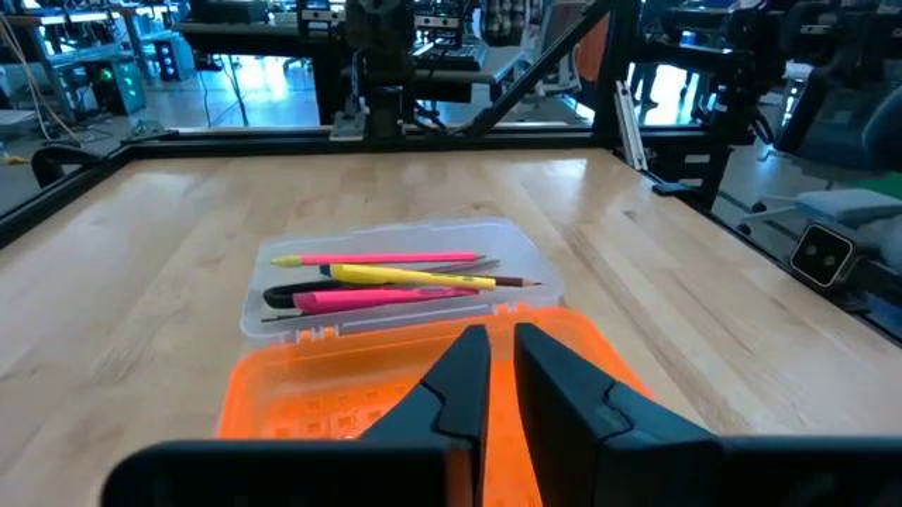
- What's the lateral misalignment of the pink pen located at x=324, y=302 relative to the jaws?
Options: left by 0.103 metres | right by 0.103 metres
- left by 0.103 metres
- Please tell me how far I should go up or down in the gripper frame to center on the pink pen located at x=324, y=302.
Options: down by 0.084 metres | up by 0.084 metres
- down by 0.084 metres
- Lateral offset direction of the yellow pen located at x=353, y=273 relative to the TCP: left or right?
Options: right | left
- left
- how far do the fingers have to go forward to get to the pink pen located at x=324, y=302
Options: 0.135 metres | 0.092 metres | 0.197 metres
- 0.197 metres
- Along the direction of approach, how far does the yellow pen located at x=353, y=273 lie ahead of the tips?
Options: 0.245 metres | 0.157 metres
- 0.245 metres
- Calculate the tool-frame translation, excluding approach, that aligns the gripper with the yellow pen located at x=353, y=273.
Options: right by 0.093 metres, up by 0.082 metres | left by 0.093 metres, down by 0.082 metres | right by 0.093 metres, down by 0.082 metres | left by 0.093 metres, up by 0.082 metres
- left by 0.093 metres, down by 0.082 metres
